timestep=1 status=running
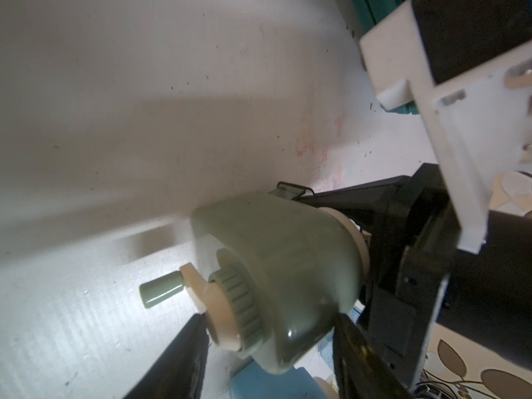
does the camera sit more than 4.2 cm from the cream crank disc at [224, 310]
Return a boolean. True
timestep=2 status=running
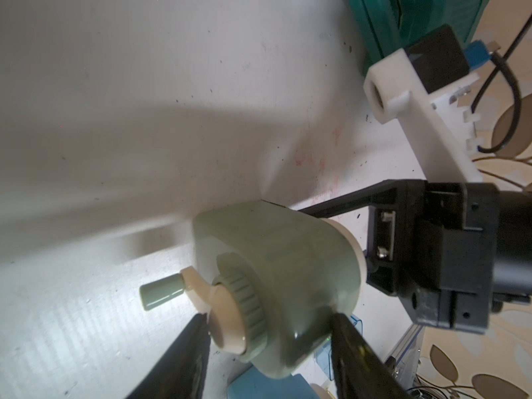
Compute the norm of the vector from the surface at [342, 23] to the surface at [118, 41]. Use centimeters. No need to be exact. Approx. 16 cm.
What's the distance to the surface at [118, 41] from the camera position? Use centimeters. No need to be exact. Approx. 10 cm.
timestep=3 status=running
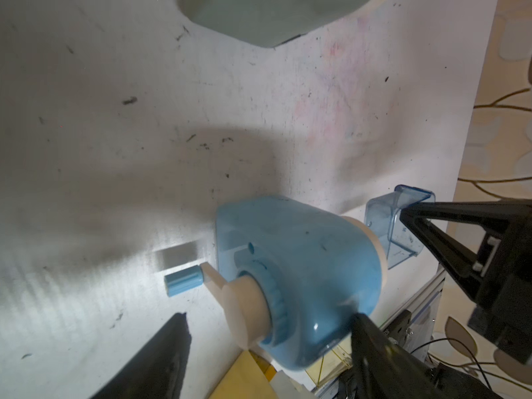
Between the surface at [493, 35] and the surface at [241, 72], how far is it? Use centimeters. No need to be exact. Approx. 56 cm.
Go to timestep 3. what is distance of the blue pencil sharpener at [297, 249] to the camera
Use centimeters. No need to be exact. Approx. 9 cm.
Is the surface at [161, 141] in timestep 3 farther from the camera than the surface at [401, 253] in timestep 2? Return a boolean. False
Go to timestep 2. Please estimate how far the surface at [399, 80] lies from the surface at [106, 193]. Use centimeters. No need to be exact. Approx. 19 cm.
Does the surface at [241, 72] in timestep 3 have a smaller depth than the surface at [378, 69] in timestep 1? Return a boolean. False
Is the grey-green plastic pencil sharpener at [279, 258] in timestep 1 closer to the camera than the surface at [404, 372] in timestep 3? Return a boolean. False
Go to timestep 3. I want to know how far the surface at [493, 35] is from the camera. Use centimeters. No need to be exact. Approx. 41 cm.
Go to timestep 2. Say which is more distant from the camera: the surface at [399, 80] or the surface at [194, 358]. The surface at [399, 80].
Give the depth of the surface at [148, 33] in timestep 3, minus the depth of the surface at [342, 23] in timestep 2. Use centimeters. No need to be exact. -8 cm.
